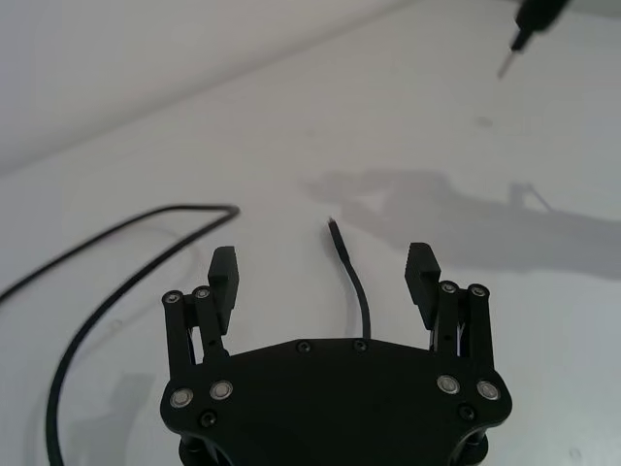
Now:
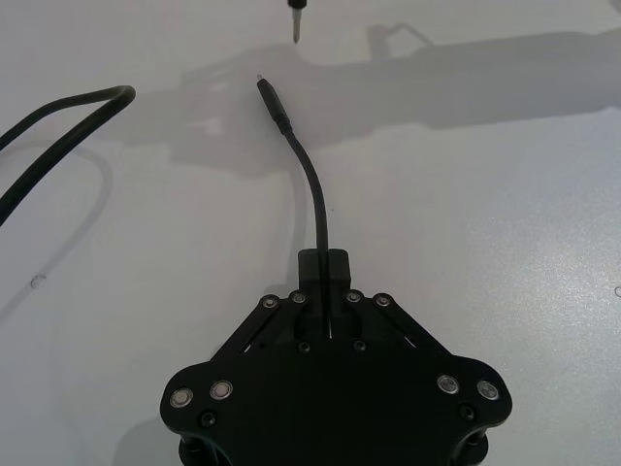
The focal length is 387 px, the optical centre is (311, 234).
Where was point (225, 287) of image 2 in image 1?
hidden
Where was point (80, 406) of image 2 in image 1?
[111, 428]
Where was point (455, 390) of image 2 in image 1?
on the gripper
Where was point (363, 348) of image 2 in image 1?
on the gripper
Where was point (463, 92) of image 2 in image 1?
[470, 260]
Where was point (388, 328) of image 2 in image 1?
on the gripper
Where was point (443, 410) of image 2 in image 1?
on the gripper
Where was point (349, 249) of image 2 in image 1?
hidden
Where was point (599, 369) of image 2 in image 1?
out of view
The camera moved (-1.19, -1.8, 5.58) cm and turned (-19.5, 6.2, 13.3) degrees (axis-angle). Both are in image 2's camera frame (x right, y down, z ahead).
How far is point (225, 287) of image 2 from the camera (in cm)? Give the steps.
Match in image 1: hidden, so can't triangulate
Depth ≈ 18.3 cm
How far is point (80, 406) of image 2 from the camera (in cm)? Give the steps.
Match in image 1: (111, 428)
Lens distortion: small
Corrected for the turn = (111, 428) rotated by (19.5, -6.2, -13.3) degrees = (116, 330)
Disparity in y = 330 - 406 = -76 px
Pixels from centre = 330 - 234 = 96 px
Depth = (focal length × move down - pixels from centre × move ahead) / disparity = (387 × (-1.8) - 96 × 5.58) / (-76) = (-696.6 - 535.68) / (-76) = -1232.28 / (-76) = 16.2 cm
